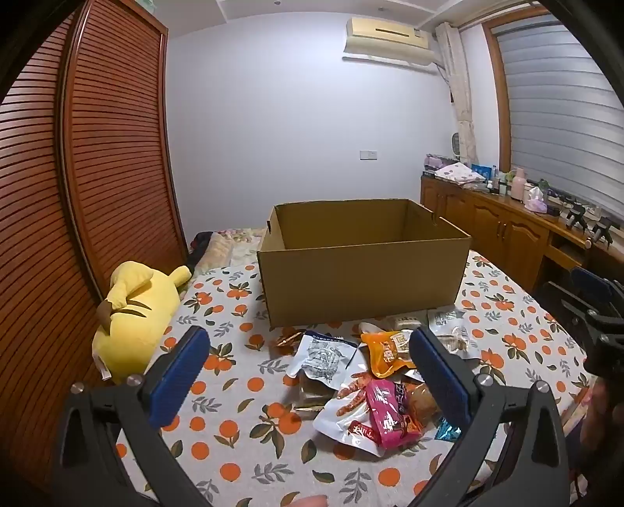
The estimated depth of the pink packet near (386, 413) from the camera is 17.9 cm.
Looking at the orange-print bedspread near (234, 421) and the yellow plush toy near (137, 316), what sits nearer the lens is the orange-print bedspread.
The wooden sideboard near (499, 230) has a depth from the camera of 120.7 cm.
From the viewpoint of this photo, the orange pouch near (386, 351) is 24.5 cm away.
In the real scene, the yellow plush toy near (137, 316) and the spot at pixel (352, 204) are separated by 54.6 cm, point to point.
Between the open brown cardboard box near (363, 281) and the spot at pixel (495, 153), the one lying at greater depth is the spot at pixel (495, 153).
A string stretched from the orange-print bedspread near (234, 421) to the pink packet near (386, 413) would measure 15.2 cm.
